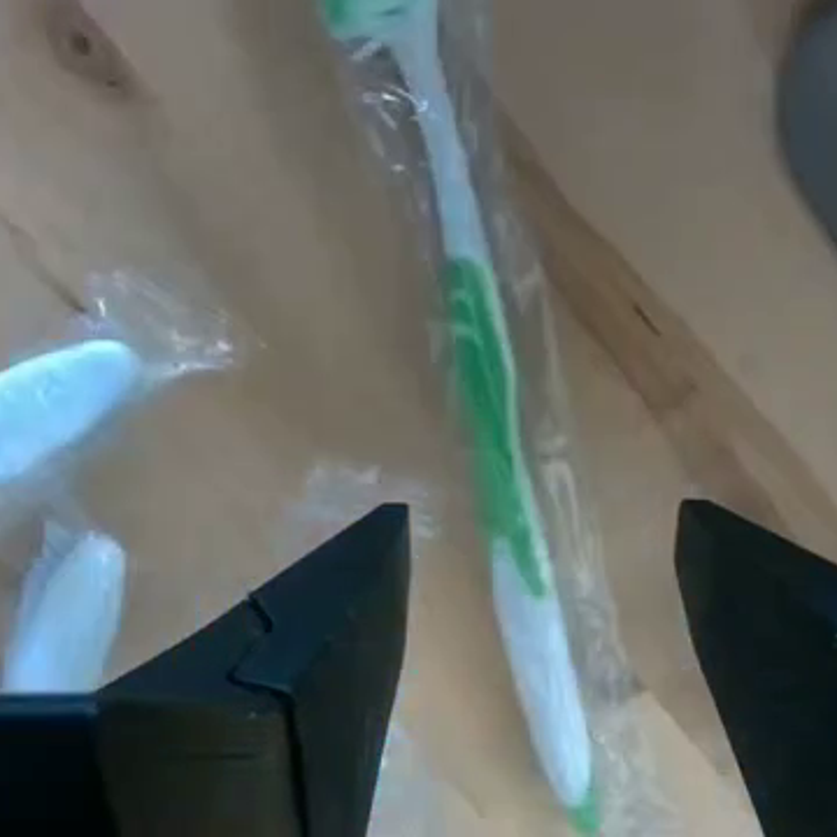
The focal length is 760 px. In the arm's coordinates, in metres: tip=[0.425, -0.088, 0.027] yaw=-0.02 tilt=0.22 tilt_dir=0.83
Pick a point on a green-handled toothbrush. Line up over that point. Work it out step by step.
Green-handled toothbrush: at (531, 619)
Spot straight below the gripper: (522, 480)
Error right in the picture: about 0.002 m
Error up in the picture: about -0.027 m
Picture right, in the arm's axes = (cos(yaw), sin(yaw)) = (cos(-0.02), sin(-0.02)) = (1.000, -0.020)
Picture up, in the arm's axes = (-sin(yaw), cos(yaw)) = (0.020, 1.000)
Move = error right * picture right + error up * picture up = 0.002 * (1.000, -0.020) + (-0.027) * (0.020, 1.000) = (0.001, -0.027) m
New position = tip + move = (0.425, -0.088) + (0.001, -0.027) = (0.426, -0.115) m
Distance to move = sqrt(0.001^2 + (-0.027)^2) = 0.027 m
Lined up before moving (within 0.02 m)? 0.027 >= 0.02, so no
